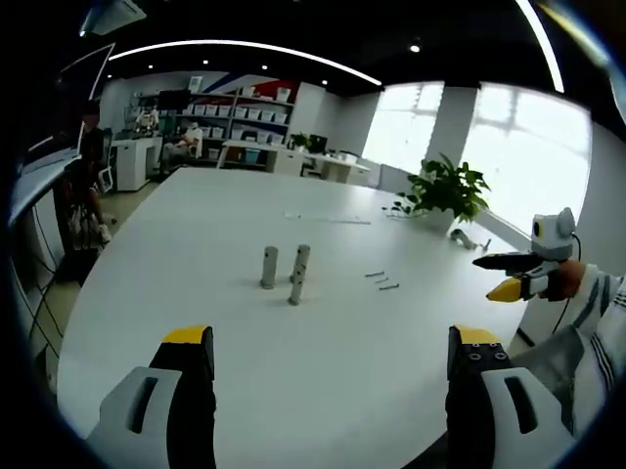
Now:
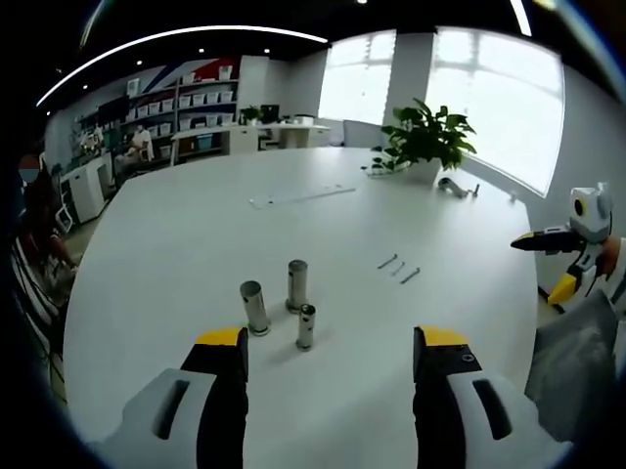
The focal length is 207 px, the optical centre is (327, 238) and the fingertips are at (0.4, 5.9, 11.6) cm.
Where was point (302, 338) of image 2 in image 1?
[293, 295]
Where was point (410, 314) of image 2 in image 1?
[378, 308]
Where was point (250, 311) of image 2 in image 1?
[267, 266]
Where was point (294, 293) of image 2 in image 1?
[297, 266]
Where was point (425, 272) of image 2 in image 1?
[403, 288]
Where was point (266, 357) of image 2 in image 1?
[266, 302]
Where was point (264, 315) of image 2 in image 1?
[273, 278]
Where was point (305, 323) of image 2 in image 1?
[298, 285]
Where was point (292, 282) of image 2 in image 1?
[298, 258]
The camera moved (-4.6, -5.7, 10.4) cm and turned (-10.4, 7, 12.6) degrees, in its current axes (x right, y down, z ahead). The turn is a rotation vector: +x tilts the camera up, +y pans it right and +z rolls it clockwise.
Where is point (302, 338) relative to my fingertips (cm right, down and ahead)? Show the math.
Match in image 1: (293, 295)
Lens distortion: too large to triangulate
Estimated depth: about 17.7 cm
Right of the camera: about -2.3 cm
Down from the camera: about 9.3 cm
From the fingertips = (right, down, depth) - fingertips = (-2.3, 9.3, 17.7) - (0.4, 5.9, 11.6) = (-2.7, 3.4, 6.1) cm
Between the fingers? no
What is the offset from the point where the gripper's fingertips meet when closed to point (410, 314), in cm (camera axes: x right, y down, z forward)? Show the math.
Match in image 1: (378, 308)
Lens distortion: large, but it has little effect on this depth
With the camera's turn undone = (378, 308) rotated by (10.4, -7, -12.6) degrees = (360, 258)
Disparity in y = 258 - 314 = -56 px
Pixels from centre = 258 - 238 = 20 px
Depth = (focal length * move down - pixels from centre * move ahead) / disparity = (207 * (-5.7) - 20 * 10.4) / (-56) = (-1179.9 - 208) / (-56) = -1387.9 / (-56) = 24.8 cm
Right of the camera: about 11.0 cm
Down from the camera: about 10.0 cm
From the fingertips = (right, down, depth) - fingertips = (11.0, 10.0, 24.8) - (0.4, 5.9, 11.6) = (10.6, 4.1, 13.2) cm
Between the fingers? no
